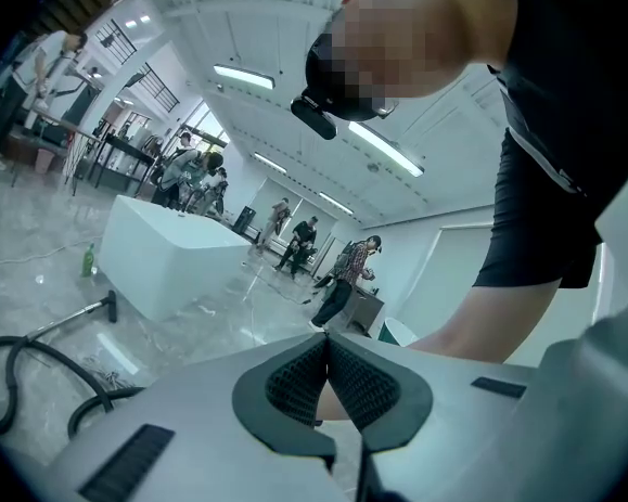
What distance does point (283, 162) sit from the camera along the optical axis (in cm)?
458.6

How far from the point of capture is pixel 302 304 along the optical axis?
2882 millimetres

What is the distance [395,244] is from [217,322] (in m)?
3.902

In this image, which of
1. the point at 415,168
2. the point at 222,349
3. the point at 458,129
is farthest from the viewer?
the point at 415,168

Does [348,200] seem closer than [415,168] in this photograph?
No

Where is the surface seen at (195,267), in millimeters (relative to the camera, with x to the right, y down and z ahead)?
(-881, 116, 1091)

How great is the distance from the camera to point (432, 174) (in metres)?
2.145

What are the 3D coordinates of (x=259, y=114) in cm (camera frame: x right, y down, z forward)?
(-128.2, -312.1, 308.8)

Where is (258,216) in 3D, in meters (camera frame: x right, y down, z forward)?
(-1.795, -1.126, 5.182)

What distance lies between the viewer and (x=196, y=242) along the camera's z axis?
3.525ft

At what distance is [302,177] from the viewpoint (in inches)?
196.21

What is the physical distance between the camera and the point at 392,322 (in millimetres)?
1870

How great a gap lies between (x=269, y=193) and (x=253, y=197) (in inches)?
22.08

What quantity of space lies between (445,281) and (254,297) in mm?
2839

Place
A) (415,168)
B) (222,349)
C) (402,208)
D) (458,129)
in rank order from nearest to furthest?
(222,349) < (458,129) < (415,168) < (402,208)

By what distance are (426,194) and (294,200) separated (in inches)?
149.04

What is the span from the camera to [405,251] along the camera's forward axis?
3333 mm

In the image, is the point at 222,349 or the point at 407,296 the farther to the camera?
the point at 407,296

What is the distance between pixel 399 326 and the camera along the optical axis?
192.8 cm

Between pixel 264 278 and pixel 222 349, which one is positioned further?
pixel 264 278

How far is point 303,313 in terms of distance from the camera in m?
2.513

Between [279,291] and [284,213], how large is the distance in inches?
97.09

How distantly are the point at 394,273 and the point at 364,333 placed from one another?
140.8cm
